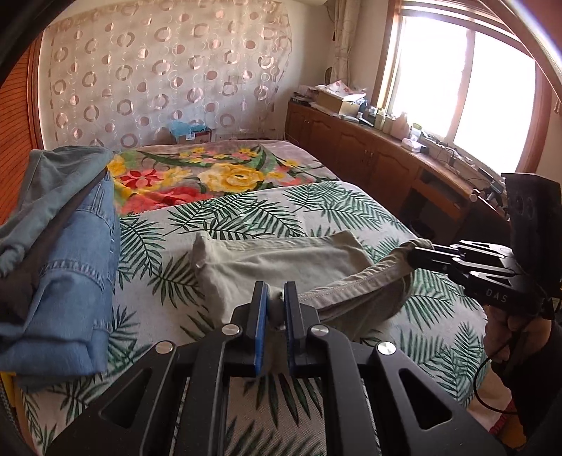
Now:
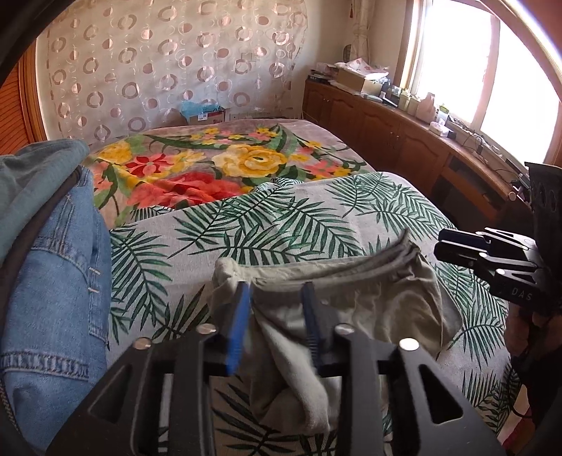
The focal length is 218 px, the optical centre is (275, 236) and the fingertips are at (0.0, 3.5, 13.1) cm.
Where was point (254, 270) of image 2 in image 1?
[221, 242]
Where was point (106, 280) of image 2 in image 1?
[117, 247]
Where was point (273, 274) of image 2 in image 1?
[235, 245]
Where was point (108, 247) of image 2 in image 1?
[118, 228]
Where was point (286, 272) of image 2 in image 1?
[244, 244]
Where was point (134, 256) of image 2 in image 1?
[138, 235]
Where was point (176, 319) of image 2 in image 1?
[166, 272]
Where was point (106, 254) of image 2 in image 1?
[117, 231]
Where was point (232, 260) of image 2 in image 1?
[207, 235]
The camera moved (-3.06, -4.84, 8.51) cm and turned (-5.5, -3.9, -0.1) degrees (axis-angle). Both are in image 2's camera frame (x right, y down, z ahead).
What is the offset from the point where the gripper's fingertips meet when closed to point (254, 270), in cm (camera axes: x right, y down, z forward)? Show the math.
Same point in image 1: (221, 242)
Lens distortion: small
With the camera's turn undone = (221, 242) rotated by (5.5, 3.9, 0.1) degrees = (236, 221)
Disparity in y = 221 − 270 = -49 px
Pixels from centre = 221 − 236 = -15 px
Depth = (focal length × move down − pixels from centre × move ahead) ÷ disparity = (218 × (-4.84) − (-15) × 8.51) ÷ (-49) = (-1055.12 − (-127.65)) ÷ (-49) = -927.47 ÷ (-49) = 18.9 cm
Right of the camera = (x − centre x) × depth ÷ focal length = (254 − 275) × 18.9 ÷ 218 = -1.8 cm
Down from the camera = (y − centre y) × depth ÷ focal length = (270 − 236) × 18.9 ÷ 218 = 2.9 cm
Offset = (right, down, depth) − fingertips = (-1.8, 2.9, 18.9) − (0.0, 3.5, 13.1) = (-1.8, -0.6, 5.8) cm
Between the fingers? no
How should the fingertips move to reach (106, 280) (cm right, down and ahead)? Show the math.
Same point in image 1: (117, 247)
Lens distortion: too large to triangulate
Depth ≈ 15.1 cm
Right of the camera ≈ -15.5 cm
Down from the camera ≈ 4.0 cm
Offset = (right, down, depth) − fingertips = (-15.5, 4.0, 15.1) − (0.0, 3.5, 13.1) = (-15.5, 0.5, 2.0) cm
Between the fingers? no
